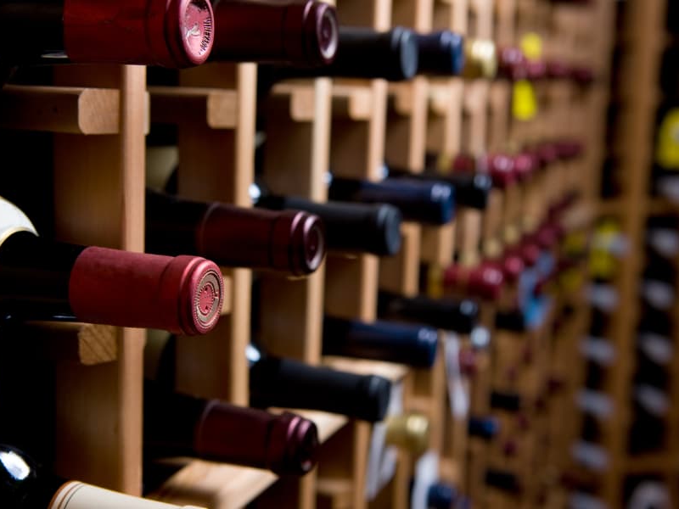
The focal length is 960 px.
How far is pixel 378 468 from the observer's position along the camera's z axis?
826mm

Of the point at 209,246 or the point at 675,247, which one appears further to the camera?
the point at 675,247

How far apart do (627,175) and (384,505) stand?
1282 mm

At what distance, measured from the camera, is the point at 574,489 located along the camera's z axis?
1.92m

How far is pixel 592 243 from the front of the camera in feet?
6.46

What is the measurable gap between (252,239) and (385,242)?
0.14 meters

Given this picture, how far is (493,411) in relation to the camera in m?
1.30

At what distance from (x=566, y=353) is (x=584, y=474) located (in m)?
0.39

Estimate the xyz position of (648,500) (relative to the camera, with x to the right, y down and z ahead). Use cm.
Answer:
(69, 55, 215)

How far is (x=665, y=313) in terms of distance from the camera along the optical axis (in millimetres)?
2153

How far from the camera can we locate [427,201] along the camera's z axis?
0.71 metres

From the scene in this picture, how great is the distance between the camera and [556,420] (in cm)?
181

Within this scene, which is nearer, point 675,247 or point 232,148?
point 232,148

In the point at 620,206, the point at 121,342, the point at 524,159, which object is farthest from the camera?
the point at 620,206

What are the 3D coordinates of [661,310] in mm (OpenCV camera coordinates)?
(726, 127, 2157)

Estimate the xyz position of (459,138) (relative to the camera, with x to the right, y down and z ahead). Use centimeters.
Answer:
(14, -13, 109)

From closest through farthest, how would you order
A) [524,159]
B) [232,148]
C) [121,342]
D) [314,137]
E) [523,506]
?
[121,342], [232,148], [314,137], [524,159], [523,506]

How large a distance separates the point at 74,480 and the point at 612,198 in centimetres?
177

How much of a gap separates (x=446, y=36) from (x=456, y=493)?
528mm

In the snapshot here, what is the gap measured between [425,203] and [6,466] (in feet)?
1.26

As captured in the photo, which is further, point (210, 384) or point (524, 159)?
point (524, 159)

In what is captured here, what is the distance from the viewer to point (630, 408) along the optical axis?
2.19 metres

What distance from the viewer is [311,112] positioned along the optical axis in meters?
0.62
